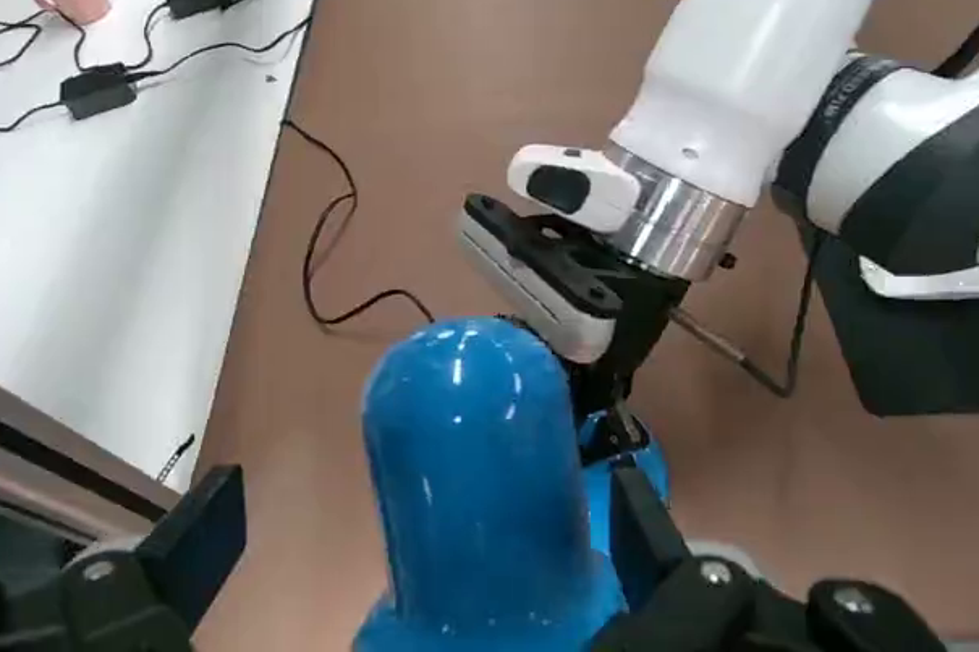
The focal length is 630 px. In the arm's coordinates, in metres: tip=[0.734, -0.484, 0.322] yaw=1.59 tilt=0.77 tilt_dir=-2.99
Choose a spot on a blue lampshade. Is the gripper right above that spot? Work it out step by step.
Blue lampshade: pixel (479, 474)
Where the gripper would land: (431, 476)
Gap right in the image ≈ 0.014 m
Gap up in the image ≈ -0.004 m
Image right, in the arm's axes = (cos(yaw), sin(yaw)) = (cos(1.59), sin(1.59)) = (-0.019, 1.000)
Image up, in the arm's axes = (-sin(yaw), cos(yaw)) = (-1.000, -0.019)
Move = gap right · image right + gap up · image up = 0.014 · (-0.019, 1.000) + (-0.004) · (-1.000, -0.019) = (0.004, 0.014) m
Target = tip + move = (0.734, -0.484) + (0.004, 0.014) = (0.738, -0.470) m
Length of the move = √(0.004² + 0.014²) = 0.015 m
Lined up (within 0.02 m)? 0.015 < 0.02, so yes
